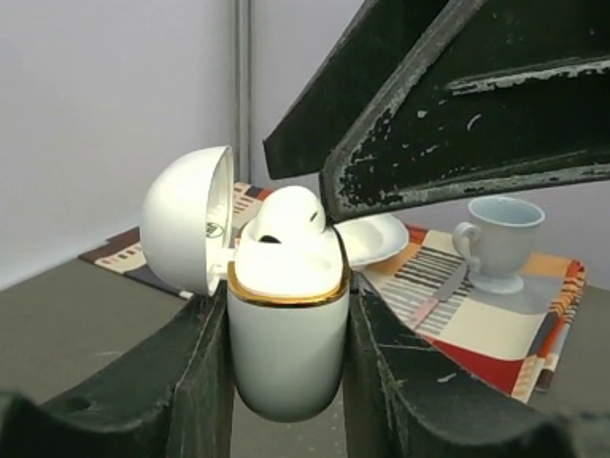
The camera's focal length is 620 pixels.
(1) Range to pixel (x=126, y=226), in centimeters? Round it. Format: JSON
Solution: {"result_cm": 91}
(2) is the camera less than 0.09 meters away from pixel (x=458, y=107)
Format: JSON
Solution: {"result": false}
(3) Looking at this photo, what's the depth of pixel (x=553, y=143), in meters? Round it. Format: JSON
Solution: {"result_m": 0.14}
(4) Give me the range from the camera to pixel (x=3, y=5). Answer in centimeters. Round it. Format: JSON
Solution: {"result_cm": 67}
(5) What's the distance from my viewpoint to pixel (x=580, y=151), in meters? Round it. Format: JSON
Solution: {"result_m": 0.14}
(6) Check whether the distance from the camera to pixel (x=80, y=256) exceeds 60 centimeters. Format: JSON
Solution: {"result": true}
